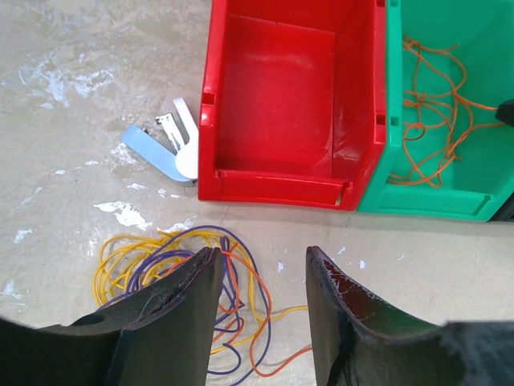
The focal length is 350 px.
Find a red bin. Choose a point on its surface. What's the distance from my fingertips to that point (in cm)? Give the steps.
Where the fingertips would meet: at (262, 254), depth ≈ 14.8 cm
Red bin: at (280, 96), depth ≈ 30.1 cm
Ahead = object depth - fingertip depth = 30.1 - 14.8 = 15.3 cm
Right of the fingertips ≈ 0.8 cm
Down from the fingertips ≈ -11.1 cm
Distance = √(ahead² + right² + down²) = √(15.3² + 0.8² + (-11.1)²) = 18.9 cm
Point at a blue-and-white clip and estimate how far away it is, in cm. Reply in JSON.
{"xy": [164, 149], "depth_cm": 25.1}
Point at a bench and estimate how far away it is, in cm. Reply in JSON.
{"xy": [31, 48], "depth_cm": 26.6}
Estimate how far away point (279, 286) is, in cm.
27.9
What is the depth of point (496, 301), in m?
0.317
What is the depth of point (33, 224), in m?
0.249
